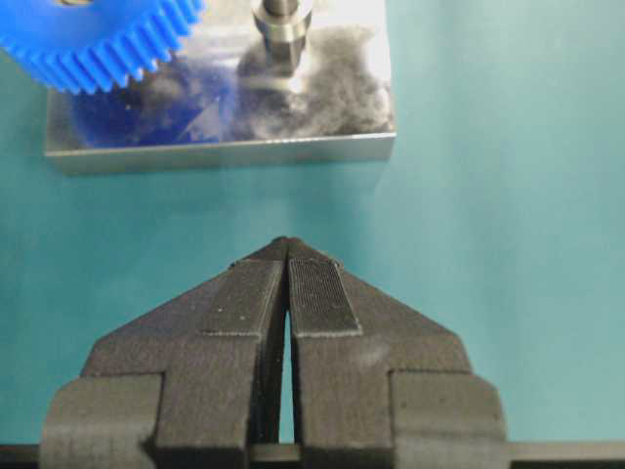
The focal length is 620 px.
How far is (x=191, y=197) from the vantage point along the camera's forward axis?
28.3 cm

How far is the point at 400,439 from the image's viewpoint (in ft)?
0.24

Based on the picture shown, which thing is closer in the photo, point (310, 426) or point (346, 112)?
point (310, 426)

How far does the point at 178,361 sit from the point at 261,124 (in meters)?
0.20

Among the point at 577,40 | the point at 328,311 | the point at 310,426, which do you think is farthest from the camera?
the point at 577,40

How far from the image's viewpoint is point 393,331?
8.9 centimetres

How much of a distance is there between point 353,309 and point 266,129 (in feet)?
0.58

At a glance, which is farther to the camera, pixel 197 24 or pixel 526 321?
pixel 197 24

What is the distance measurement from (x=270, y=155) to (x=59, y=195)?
0.10m

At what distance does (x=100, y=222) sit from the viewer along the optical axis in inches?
11.07

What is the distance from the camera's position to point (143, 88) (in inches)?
10.82

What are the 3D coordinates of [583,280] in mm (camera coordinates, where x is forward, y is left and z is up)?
(263, -120, -21)

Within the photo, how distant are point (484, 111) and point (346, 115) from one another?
7.0 centimetres

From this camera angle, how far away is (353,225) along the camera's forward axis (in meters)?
0.28

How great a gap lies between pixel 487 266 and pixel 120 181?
0.17 metres

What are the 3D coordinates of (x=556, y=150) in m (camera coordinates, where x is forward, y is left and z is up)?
(0.281, -0.116, 0.036)

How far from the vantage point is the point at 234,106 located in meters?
0.27

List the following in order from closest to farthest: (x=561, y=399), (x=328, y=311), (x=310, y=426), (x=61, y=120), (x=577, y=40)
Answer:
1. (x=310, y=426)
2. (x=328, y=311)
3. (x=561, y=399)
4. (x=61, y=120)
5. (x=577, y=40)

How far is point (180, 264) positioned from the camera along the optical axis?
10.76 inches

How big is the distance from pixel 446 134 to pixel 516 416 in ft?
0.41

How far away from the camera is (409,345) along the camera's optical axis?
0.09 m

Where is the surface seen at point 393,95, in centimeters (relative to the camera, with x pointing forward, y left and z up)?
(29.3, -4.3, 6.4)

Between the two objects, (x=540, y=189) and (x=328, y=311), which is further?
(x=540, y=189)
